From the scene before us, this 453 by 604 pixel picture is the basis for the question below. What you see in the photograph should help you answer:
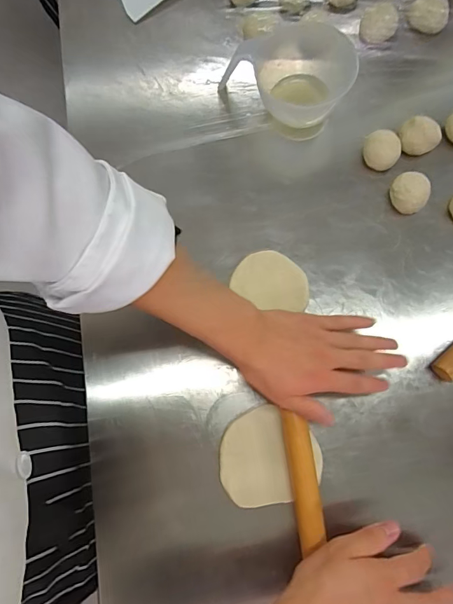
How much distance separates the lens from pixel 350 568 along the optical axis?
352mm

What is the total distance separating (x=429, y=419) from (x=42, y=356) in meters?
0.445

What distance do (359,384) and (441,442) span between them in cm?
12.6

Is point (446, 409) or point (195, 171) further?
point (195, 171)

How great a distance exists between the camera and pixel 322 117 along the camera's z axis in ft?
1.637

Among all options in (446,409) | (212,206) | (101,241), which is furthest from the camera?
(212,206)

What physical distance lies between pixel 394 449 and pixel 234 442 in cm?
17.5

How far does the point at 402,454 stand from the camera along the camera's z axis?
43.9 centimetres

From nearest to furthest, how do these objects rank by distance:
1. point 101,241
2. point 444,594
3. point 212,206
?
point 101,241 → point 444,594 → point 212,206

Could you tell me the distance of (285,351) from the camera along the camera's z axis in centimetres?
38.8

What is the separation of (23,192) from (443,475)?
0.471 meters

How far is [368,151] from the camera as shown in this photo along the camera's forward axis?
0.496 metres

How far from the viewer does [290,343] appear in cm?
39.2

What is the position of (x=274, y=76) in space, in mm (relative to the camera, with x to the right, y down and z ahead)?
(65, -303, 534)

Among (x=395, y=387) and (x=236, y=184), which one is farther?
(x=236, y=184)

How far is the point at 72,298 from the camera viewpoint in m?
0.297

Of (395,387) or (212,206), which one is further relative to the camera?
(212,206)

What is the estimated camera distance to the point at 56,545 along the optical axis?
0.419 meters

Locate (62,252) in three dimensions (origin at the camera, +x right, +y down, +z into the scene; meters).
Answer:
(-0.106, -0.033, 0.262)

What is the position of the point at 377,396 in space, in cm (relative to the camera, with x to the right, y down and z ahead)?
(16.8, 10.5, 44.7)

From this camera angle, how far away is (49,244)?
0.254m

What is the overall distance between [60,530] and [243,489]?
196mm

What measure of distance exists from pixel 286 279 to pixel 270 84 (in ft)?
0.904
